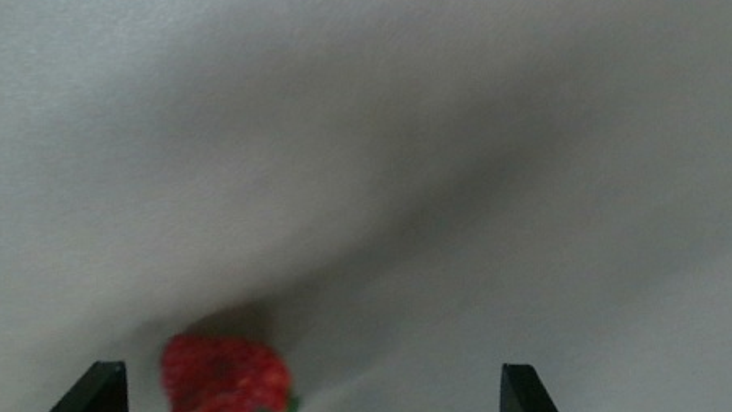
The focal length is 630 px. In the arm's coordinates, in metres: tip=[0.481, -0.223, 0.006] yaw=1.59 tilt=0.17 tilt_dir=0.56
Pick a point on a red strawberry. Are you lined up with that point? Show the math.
Red strawberry: at (232, 404)
Spot straight below the gripper: (314, 350)
Gap right in the image ≈ -0.021 m
Gap up in the image ≈ 0.000 m
Image right, in the arm's axes = (cos(yaw), sin(yaw)) = (cos(1.59), sin(1.59)) = (-0.019, 1.000)
Image up, in the arm's axes = (-sin(yaw), cos(yaw)) = (-1.000, -0.019)
Move = gap right × image right + gap up × image up = -0.021 × (-0.019, 1.000) + 0.000 × (-1.000, -0.019) = (0.000, -0.021) m
New position = tip + move = (0.481, -0.223) + (0.000, -0.021) = (0.481, -0.244) m
Length of the move = √(0.000² + (-0.021)²) = 0.021 m
Lined up (within 0.02 m)? 0.021 ≥ 0.02, so no
